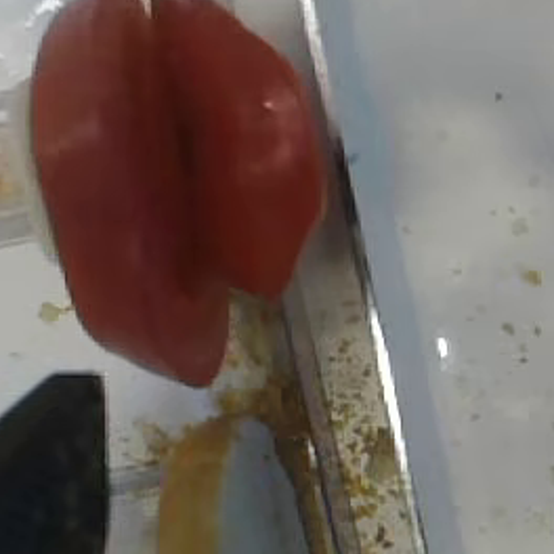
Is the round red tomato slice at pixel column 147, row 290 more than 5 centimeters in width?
no
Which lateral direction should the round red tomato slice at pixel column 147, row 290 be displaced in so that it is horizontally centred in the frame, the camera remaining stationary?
right
